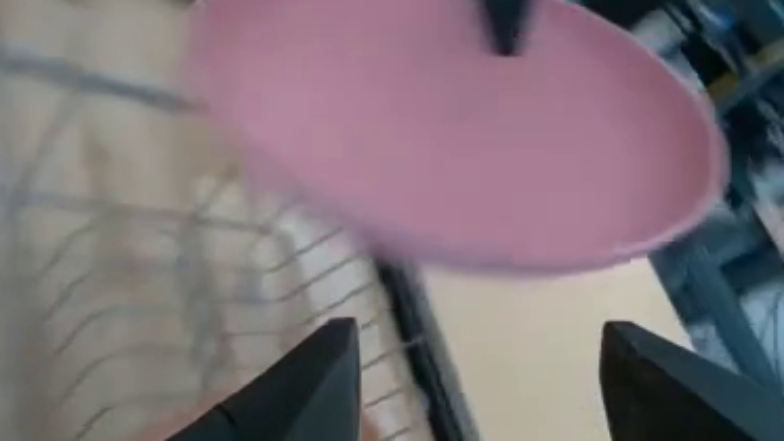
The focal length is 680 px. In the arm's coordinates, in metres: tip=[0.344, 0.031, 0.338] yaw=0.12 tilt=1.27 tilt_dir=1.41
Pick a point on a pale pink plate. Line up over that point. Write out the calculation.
Pale pink plate: at (530, 162)
Where the gripper would land: below the image
Error right in the image ≈ 0.064 m
Error up in the image ≈ 0.130 m
Image right, in the arm's axes = (cos(yaw), sin(yaw)) = (cos(0.12), sin(0.12)) = (0.993, 0.120)
Image up, in the arm's axes = (-sin(yaw), cos(yaw)) = (-0.120, 0.993)
Move = error right × image right + error up × image up = 0.064 × (0.993, 0.120) + 0.130 × (-0.120, 0.993) = (0.048, 0.137) m
New position = tip + move = (0.344, 0.031) + (0.048, 0.137) = (0.392, 0.168) m
Length of the move = √(0.048² + 0.137²) = 0.145 m
Lined up to begin with (within 0.02 m)? 0.145 ≥ 0.02, so no
